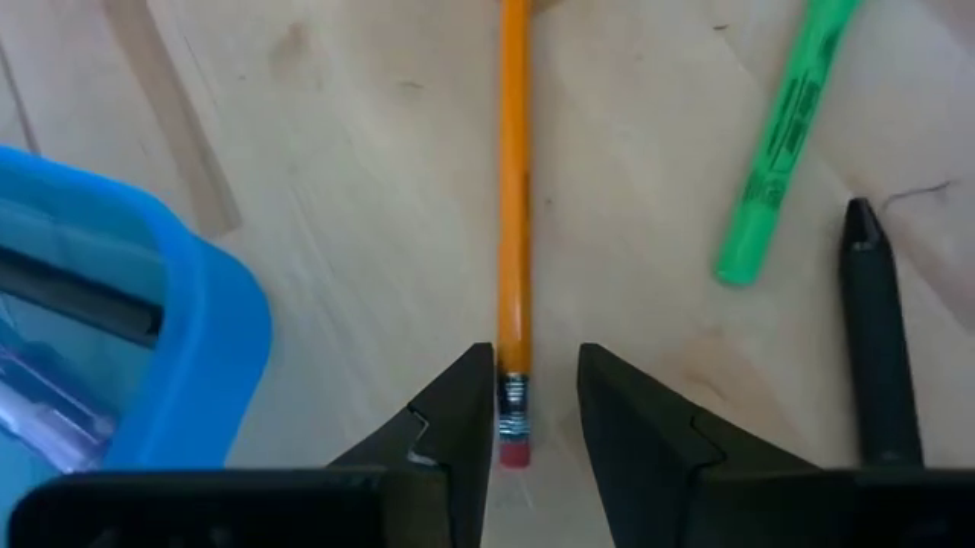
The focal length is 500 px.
If I wanted my jaws lined up with the black pen at (869, 268), how far would I slide sideways? Use a full sentence.
Answer: I need to move sideways to line up with the black pen at (869, 268), and the move is 0.073 m to the right.
Tell me how the hand must move, in its own frame, to be at the orange pencil at (515, 89). Use a full sentence.
Answer: The hand-frame displacement from the fingertips to the orange pencil at (515, 89) is 0.004 m to the left, 0.058 m up and 0.041 m forward.
In the approach direction, what's the distance between the fingertips and the black pen at (869, 268)? Use a full sentence.
Answer: Looking down the gripper's axis, the fingertips are behind the black pen at (869, 268) by 0.006 m.
